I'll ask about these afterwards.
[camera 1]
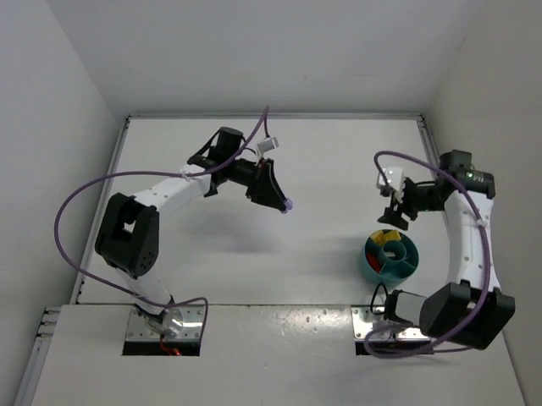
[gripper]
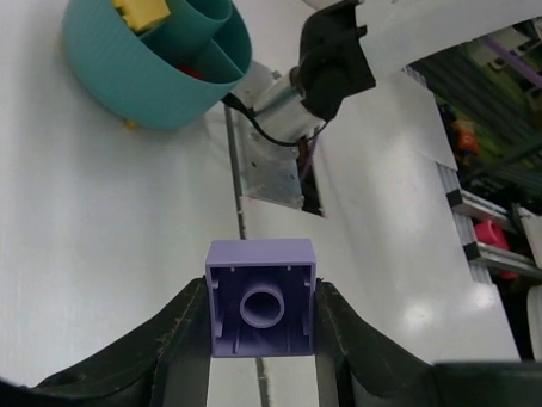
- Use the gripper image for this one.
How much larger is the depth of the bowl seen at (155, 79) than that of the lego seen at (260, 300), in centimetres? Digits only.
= 22.8
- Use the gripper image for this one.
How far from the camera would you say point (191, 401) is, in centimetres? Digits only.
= 10.6
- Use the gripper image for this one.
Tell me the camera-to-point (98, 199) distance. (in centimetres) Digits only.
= 37.7
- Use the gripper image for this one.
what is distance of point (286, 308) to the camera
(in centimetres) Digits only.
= 14.0
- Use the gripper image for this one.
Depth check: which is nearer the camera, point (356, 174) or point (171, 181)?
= point (171, 181)
